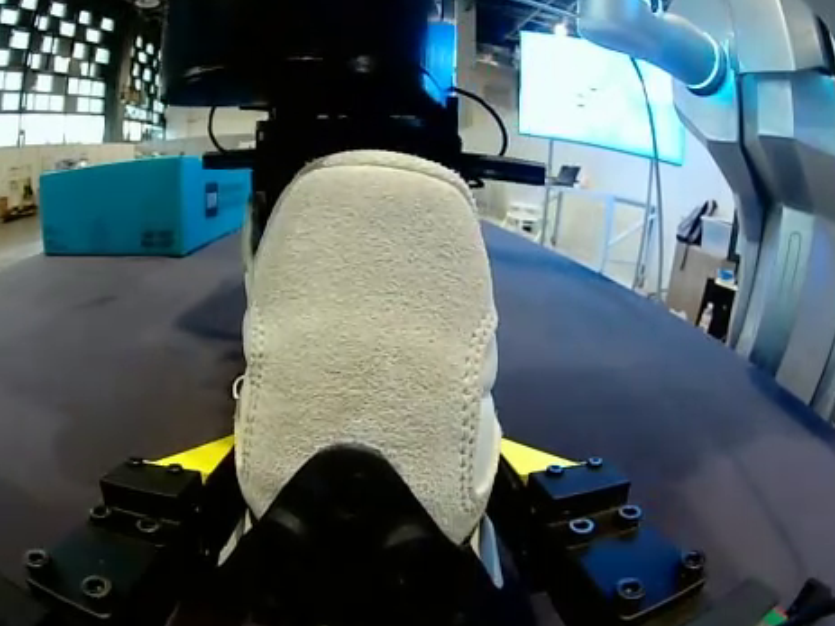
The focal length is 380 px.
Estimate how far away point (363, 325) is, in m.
0.085
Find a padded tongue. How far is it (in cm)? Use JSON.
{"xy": [368, 325], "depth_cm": 8.5}
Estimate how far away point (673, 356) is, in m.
0.262
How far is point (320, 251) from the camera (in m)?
0.089
